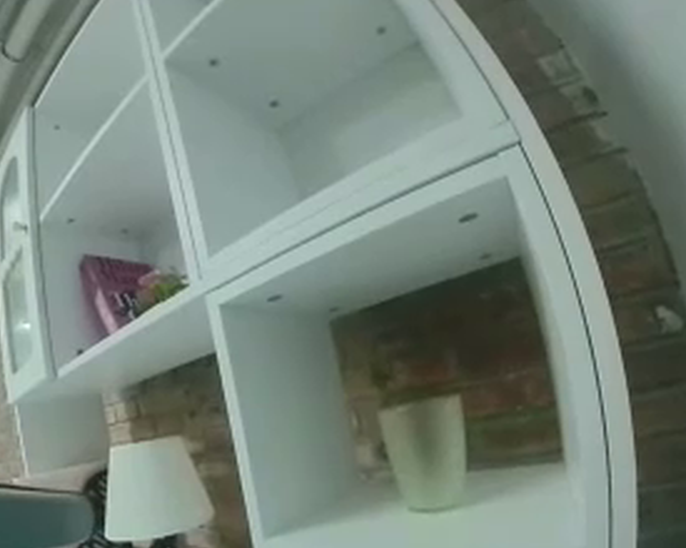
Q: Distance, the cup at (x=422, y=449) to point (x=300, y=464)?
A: 135 millimetres.
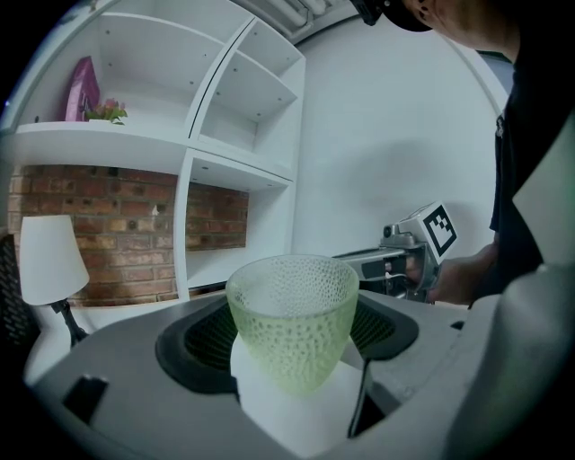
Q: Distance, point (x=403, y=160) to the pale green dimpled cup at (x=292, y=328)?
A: 562 millimetres.
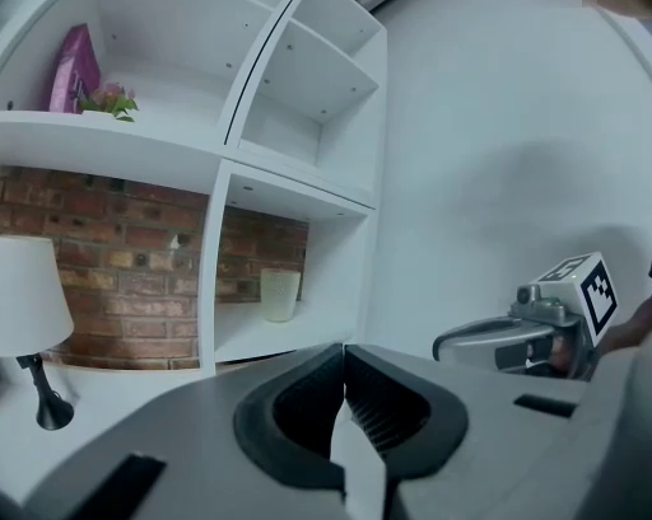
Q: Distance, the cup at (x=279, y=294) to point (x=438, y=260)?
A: 396 millimetres.
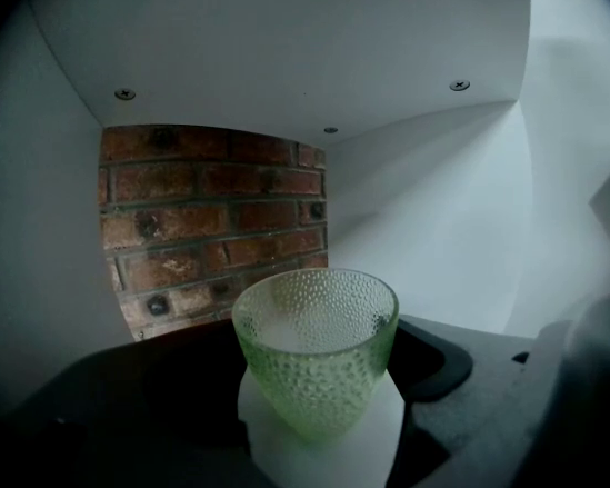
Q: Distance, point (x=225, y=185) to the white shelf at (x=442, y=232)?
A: 275 millimetres.
